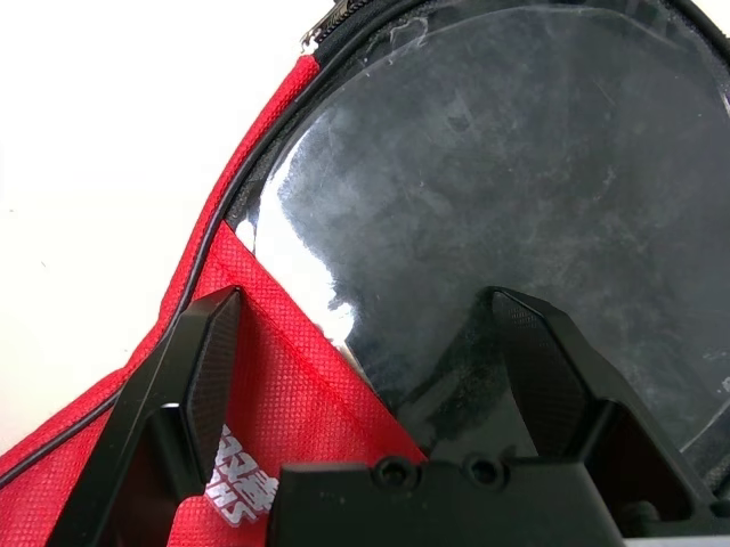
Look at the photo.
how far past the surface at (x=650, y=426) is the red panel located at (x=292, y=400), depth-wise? 5.8 centimeters
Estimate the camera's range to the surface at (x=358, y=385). 13.2 centimeters
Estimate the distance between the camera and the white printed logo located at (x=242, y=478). 13.2 centimeters
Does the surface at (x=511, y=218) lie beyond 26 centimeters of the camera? no
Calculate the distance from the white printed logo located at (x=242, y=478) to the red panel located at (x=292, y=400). 2.7 centimeters
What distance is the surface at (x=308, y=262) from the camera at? 13.7 centimeters
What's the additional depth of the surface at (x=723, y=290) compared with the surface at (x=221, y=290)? 2.7 centimeters
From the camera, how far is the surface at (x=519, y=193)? 14.2 centimeters
